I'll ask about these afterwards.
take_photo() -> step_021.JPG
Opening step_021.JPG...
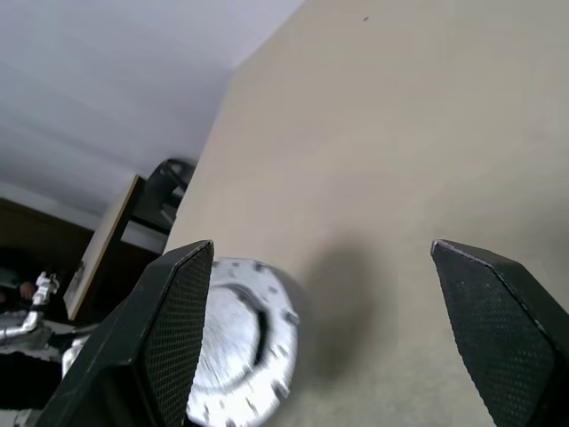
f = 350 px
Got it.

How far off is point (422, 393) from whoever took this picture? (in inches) 7 in
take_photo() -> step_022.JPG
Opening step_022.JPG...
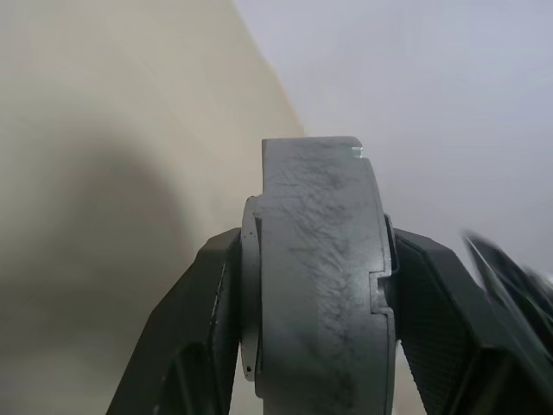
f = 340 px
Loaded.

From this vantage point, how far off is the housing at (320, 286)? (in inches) 3 in
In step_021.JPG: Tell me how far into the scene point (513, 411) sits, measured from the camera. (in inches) 3 in
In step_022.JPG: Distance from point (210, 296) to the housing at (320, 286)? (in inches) 1 in
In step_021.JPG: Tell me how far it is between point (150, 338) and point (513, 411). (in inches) 3 in
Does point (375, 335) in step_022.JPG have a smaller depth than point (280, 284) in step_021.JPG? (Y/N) Y
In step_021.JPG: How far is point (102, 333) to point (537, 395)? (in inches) 3 in
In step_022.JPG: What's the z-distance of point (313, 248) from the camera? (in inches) 3 in
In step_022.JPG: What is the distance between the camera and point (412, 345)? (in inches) 3 in
